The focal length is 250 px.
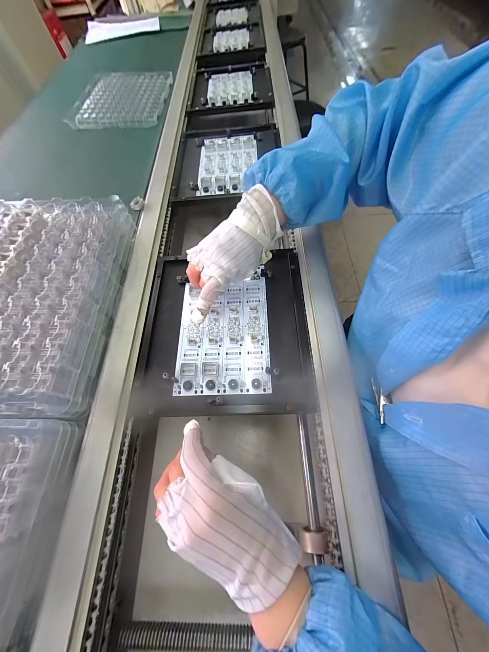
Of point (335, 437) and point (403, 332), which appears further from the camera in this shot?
point (335, 437)

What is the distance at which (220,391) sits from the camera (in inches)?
12.58

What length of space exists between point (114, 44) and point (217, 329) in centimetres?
143.1

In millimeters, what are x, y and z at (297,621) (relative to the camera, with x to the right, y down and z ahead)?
(37, 207, 172)

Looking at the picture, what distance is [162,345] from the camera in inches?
14.14

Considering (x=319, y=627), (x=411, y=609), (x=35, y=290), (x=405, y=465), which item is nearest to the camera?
(x=319, y=627)

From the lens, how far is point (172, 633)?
273mm

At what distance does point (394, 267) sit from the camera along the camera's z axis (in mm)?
273

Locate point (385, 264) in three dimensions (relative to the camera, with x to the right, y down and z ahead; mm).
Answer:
(162, -70, 282)

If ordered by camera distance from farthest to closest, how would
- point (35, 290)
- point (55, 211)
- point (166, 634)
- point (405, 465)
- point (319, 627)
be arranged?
point (55, 211)
point (35, 290)
point (166, 634)
point (405, 465)
point (319, 627)

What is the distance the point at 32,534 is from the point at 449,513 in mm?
375

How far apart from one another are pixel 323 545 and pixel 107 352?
14.18 inches

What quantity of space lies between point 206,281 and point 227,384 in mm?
138

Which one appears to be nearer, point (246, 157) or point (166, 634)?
point (166, 634)

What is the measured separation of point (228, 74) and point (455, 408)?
1.005m

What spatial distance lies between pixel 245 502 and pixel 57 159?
974 mm

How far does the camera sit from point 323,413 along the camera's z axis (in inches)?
11.89

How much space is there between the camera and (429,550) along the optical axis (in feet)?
0.742

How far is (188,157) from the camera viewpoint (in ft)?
1.838

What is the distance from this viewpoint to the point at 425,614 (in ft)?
2.142

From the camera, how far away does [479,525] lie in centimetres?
17.7

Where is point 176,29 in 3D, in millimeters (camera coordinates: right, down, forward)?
(-276, -1205, 999)

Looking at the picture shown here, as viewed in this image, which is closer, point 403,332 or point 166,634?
point 403,332
